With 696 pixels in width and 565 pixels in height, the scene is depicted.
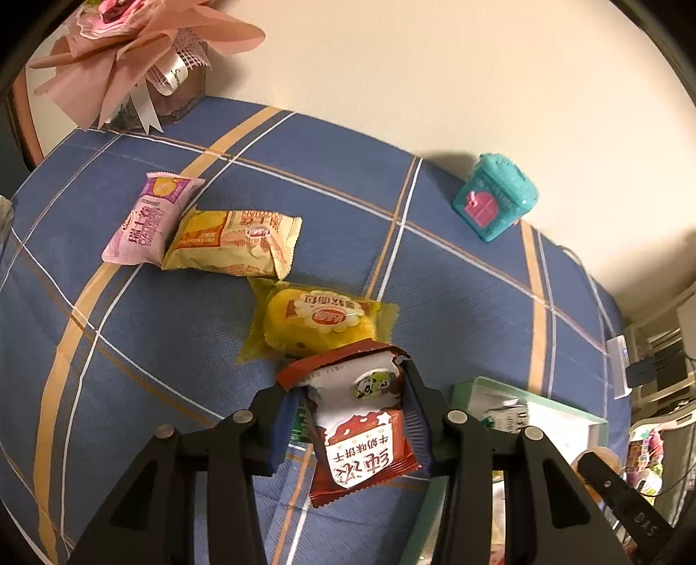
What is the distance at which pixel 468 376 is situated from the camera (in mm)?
211

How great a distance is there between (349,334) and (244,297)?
0.297 ft

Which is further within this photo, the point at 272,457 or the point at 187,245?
the point at 187,245

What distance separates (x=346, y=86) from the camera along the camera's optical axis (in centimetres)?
28.1

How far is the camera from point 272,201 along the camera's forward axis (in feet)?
0.78

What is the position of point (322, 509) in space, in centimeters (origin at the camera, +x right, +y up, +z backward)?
(-1.6, -14.5, -14.1)

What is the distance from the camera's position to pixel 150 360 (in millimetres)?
153

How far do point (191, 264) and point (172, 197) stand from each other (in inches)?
2.82

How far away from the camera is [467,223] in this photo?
0.30m

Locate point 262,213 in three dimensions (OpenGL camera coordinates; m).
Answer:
(-0.064, 0.066, -0.192)

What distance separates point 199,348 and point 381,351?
0.13m

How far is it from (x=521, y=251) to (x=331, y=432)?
0.36m

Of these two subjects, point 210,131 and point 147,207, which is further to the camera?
point 210,131

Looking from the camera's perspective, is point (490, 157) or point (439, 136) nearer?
point (490, 157)

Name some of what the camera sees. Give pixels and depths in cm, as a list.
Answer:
- red-and-white milk biscuit packet (361,434): 10.4 cm

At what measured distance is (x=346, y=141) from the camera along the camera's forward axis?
31.5 cm

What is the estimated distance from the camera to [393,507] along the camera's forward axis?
0.15 metres

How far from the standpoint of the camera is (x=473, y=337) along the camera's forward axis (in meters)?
0.23
